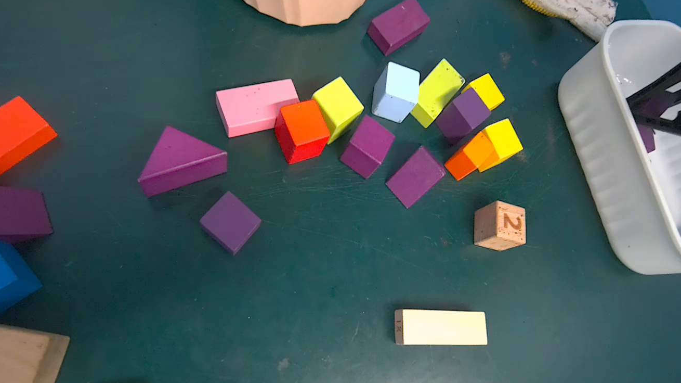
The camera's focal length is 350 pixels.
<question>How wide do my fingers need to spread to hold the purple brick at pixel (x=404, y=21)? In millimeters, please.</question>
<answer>33 mm</answer>
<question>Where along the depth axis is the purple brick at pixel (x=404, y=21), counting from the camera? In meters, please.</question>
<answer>0.321 m</answer>
